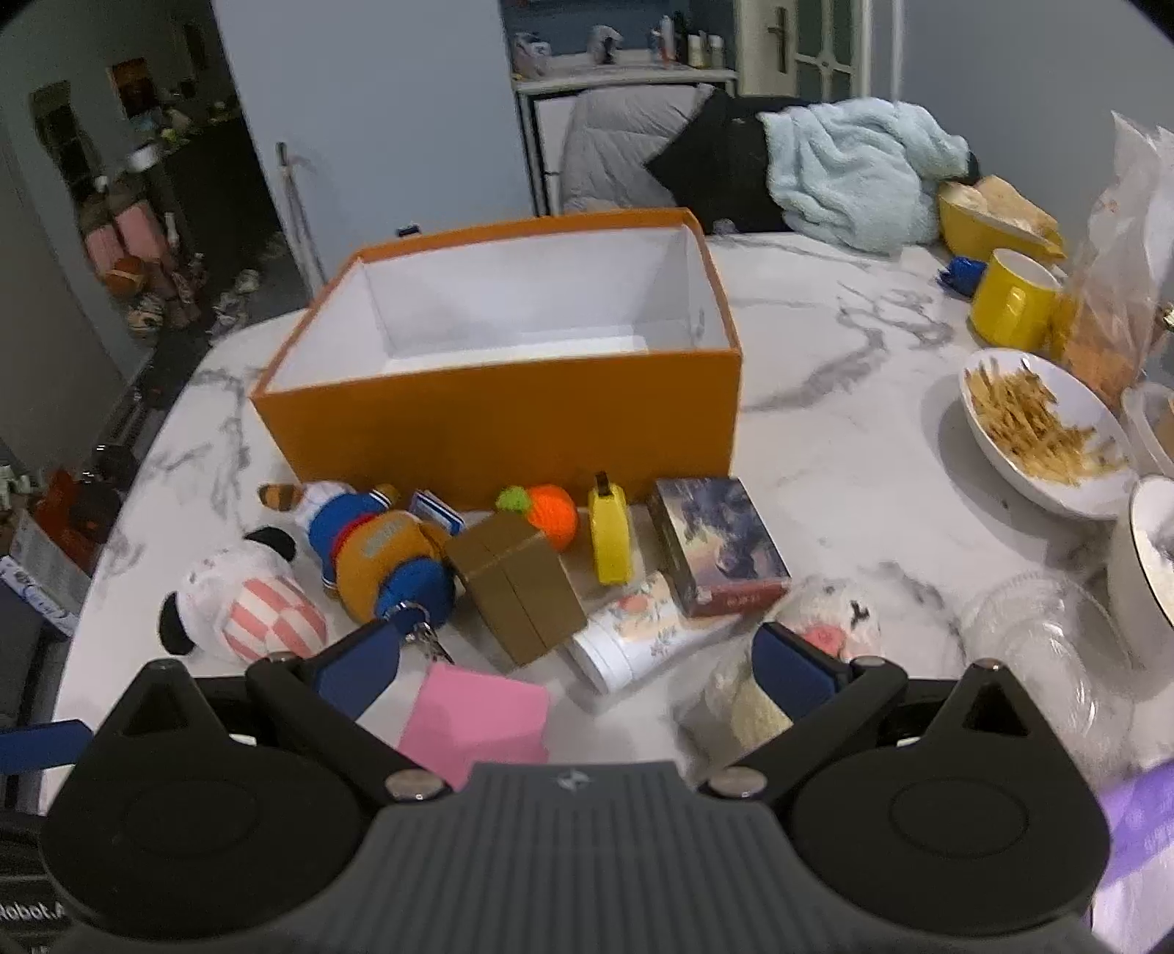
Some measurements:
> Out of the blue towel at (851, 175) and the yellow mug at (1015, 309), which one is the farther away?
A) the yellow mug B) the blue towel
B
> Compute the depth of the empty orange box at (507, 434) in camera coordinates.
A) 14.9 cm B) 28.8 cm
B
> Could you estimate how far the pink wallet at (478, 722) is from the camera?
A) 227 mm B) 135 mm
A
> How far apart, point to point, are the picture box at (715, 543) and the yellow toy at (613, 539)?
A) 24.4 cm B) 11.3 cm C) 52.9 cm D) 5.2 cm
D
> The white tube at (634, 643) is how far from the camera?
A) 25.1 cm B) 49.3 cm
A
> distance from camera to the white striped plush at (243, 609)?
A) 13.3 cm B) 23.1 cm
B
